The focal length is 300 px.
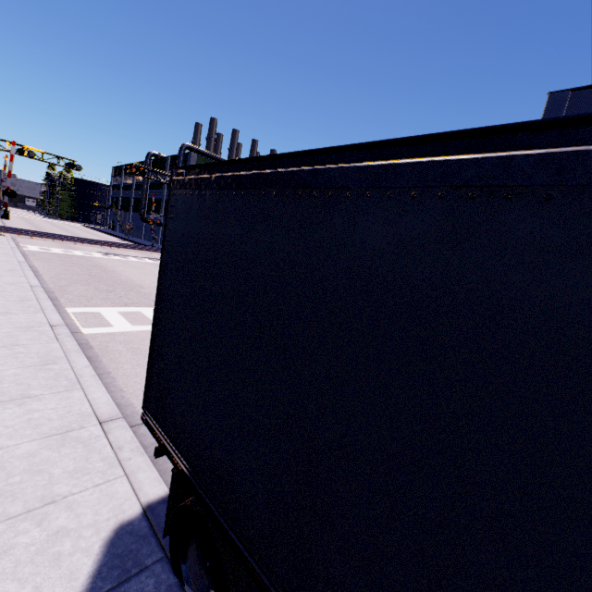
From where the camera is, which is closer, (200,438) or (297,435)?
(297,435)

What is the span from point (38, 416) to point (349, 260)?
218 inches

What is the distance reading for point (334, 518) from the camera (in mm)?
1605

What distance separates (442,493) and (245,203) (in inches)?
81.2

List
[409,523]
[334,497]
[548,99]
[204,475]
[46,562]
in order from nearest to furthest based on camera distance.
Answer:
[409,523] → [334,497] → [204,475] → [46,562] → [548,99]

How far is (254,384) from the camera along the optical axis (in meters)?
2.09

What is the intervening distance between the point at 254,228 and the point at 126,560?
3.39 meters

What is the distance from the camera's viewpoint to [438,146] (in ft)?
4.33

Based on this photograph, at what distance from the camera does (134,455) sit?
4109mm

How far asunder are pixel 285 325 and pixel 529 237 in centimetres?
130

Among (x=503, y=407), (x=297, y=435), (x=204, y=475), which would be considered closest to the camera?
(x=503, y=407)

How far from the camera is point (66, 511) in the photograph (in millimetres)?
3203

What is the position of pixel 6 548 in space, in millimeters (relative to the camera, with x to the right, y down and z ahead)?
(-2704, 2350, 2760)

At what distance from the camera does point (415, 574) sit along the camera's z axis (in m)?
1.31

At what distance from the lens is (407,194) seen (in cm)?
137

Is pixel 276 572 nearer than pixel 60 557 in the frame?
Yes

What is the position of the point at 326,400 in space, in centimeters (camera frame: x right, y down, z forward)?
(17, 58, 166)

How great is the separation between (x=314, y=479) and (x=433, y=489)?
0.69m

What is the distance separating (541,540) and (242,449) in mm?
1708

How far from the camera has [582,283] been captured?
38.1 inches

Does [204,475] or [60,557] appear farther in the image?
[60,557]

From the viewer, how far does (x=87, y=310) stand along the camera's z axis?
35.1 ft

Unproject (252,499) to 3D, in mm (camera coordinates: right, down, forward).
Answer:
(-309, 1428, 2082)
